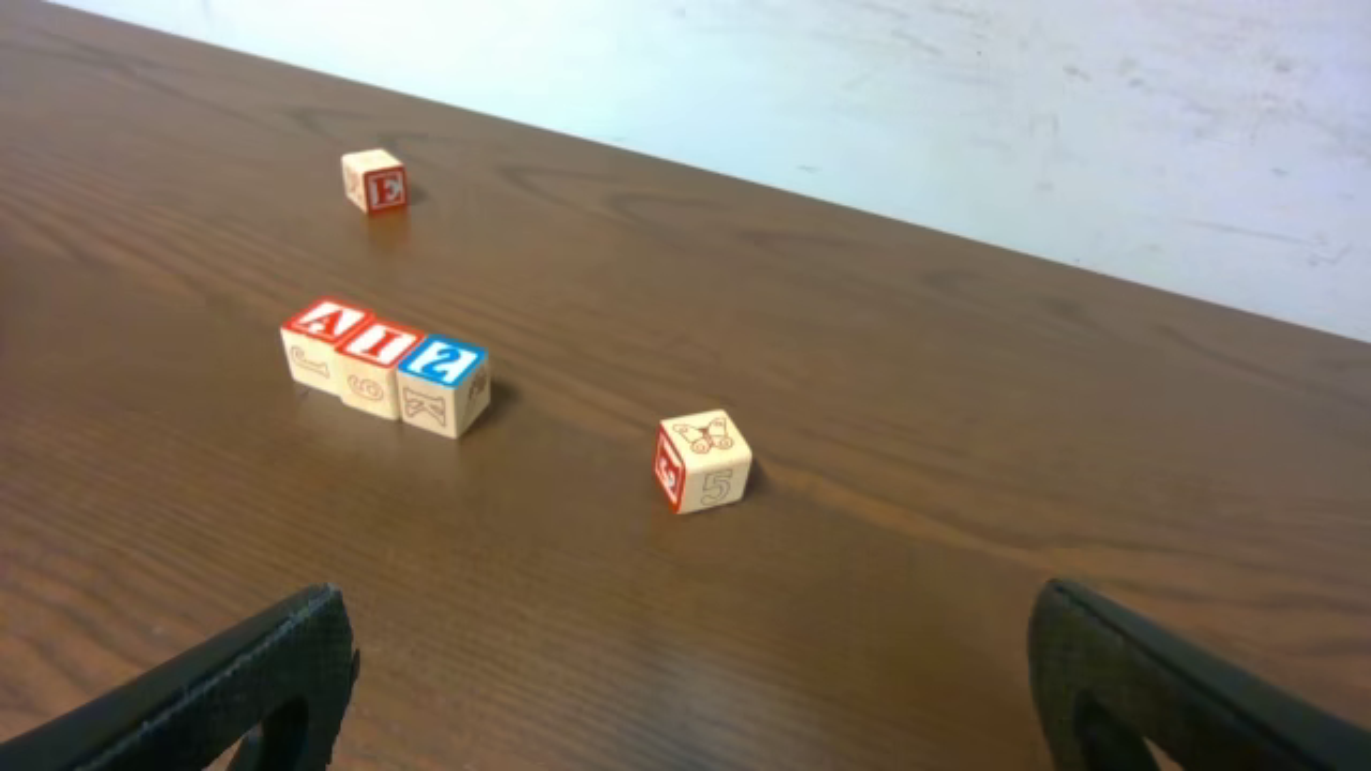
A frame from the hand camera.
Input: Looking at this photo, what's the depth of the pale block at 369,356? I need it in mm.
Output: 295 millimetres.
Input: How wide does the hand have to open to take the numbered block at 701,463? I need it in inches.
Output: 1.7 inches or so.
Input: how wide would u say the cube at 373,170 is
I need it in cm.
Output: 4.0 centimetres wide.
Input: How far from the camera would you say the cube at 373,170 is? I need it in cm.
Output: 44.2 centimetres or so.
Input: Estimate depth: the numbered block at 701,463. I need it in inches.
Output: Close to 10.9 inches.
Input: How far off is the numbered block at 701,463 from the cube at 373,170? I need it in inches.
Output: That's roughly 12.3 inches.
